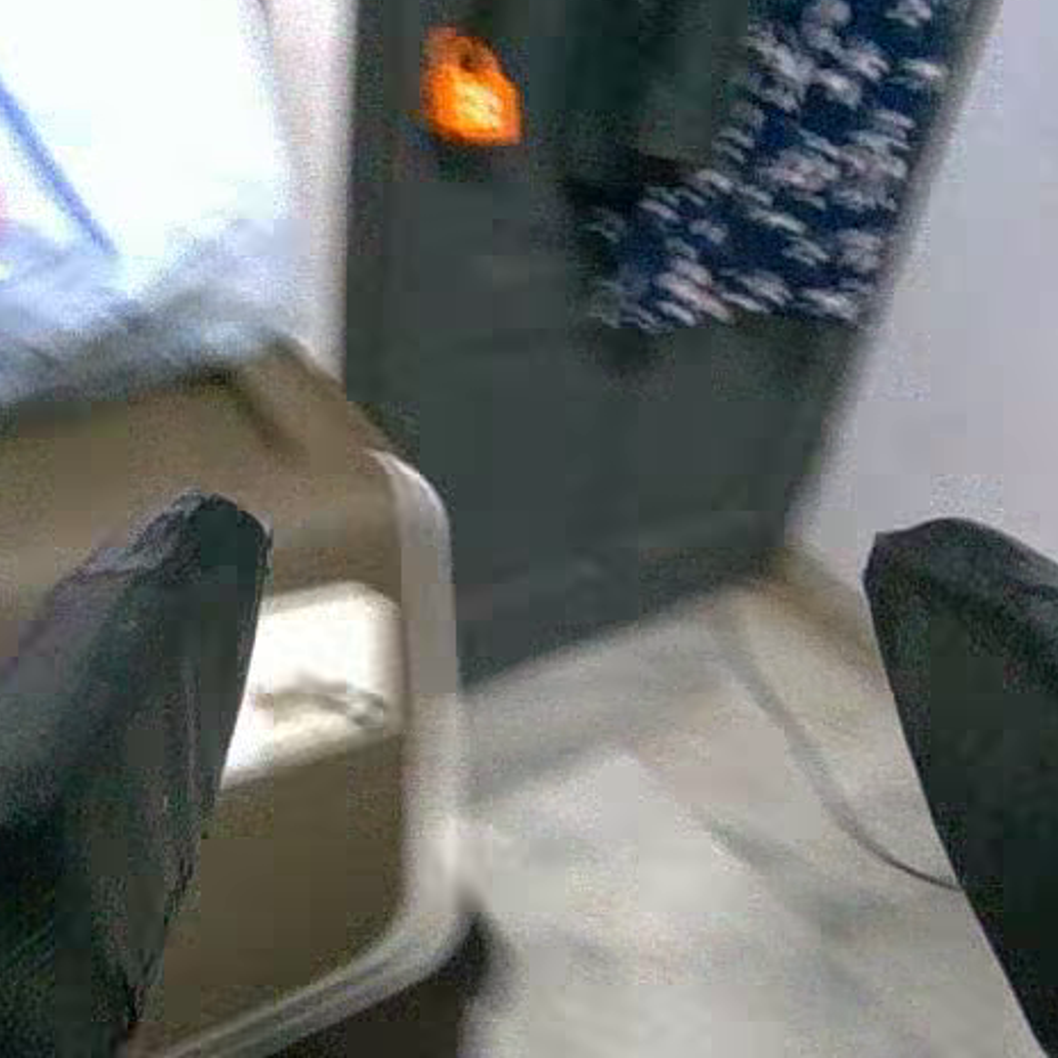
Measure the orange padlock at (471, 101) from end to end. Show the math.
Physical span ≈ 8.5 cm
Opposite edges: (471, 37), (471, 144)
Apparent span = 144 - 37 = 107 px
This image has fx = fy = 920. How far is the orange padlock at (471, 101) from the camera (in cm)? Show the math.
Depth = focal length · physical span / apparent span = 920 · 8.5 / 107 = 73.1 cm
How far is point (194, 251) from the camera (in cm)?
36.3
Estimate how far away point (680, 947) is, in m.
0.942
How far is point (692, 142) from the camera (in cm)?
81.2
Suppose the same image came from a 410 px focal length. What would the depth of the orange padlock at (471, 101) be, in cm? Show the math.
Depth = focal length · physical span / apparent span = 410 · 8.5 / 107 = 32.6 cm
